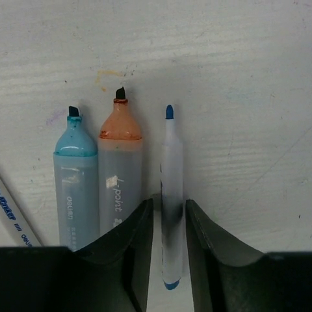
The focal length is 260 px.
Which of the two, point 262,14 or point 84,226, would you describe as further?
point 84,226

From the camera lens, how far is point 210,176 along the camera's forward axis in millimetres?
149

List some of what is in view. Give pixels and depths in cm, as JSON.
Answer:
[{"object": "slim uncapped white pen", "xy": [172, 188], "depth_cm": 14.3}]

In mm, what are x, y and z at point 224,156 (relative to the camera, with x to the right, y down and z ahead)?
(39, 0, 145)

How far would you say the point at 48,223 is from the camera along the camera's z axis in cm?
16.1

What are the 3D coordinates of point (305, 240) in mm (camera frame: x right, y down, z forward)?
(96, 54, 157)

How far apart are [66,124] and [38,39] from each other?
1.74 inches

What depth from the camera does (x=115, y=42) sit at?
0.132m

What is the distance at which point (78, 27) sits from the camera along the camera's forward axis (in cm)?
13.1

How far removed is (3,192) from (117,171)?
0.070m

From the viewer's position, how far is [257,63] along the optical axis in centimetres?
13.1

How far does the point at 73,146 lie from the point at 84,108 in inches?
0.88

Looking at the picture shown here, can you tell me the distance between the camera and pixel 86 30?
131 millimetres

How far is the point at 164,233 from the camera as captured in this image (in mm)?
152

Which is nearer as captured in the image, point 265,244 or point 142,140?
point 142,140

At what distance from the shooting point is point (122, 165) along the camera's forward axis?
0.136 metres

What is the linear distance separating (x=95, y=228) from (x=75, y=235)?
12 millimetres
